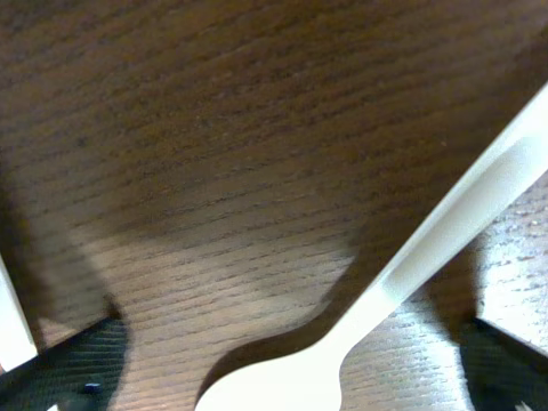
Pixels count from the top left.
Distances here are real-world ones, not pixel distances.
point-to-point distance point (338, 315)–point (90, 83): 0.07 m
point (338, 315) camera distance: 0.09 m
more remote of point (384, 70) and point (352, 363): Point (352, 363)
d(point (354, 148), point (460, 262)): 0.04 m
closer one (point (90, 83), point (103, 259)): Point (90, 83)
